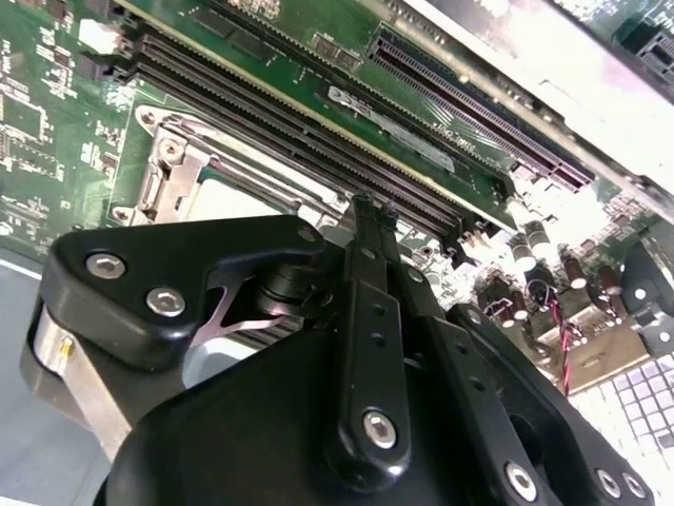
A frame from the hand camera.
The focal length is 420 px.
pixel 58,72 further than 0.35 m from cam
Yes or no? no
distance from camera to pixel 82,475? about 0.177 m
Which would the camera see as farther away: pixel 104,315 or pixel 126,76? pixel 126,76
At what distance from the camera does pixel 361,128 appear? about 0.122 m
